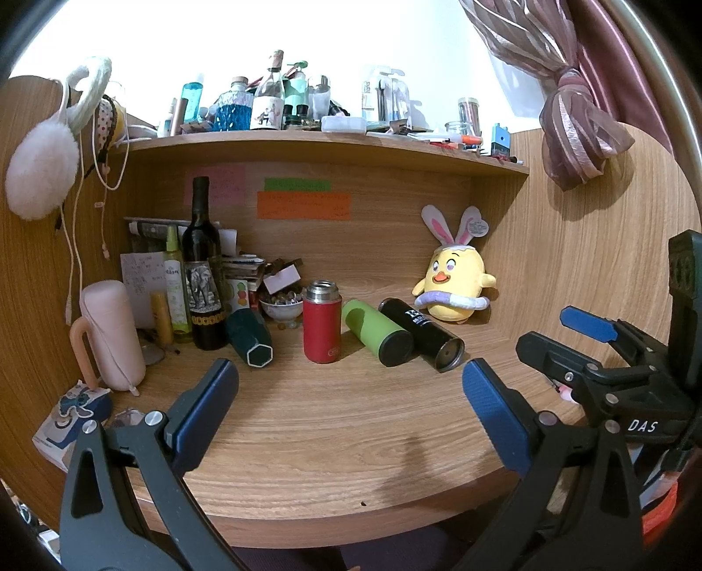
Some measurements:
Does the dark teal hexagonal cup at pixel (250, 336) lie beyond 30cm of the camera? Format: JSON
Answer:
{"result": true}
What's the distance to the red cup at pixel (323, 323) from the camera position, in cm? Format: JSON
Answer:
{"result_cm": 40.9}
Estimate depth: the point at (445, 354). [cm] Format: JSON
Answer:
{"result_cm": 40.3}
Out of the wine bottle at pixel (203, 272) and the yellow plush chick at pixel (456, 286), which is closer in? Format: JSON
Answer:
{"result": "wine bottle"}
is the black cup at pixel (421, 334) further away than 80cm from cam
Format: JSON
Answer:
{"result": false}
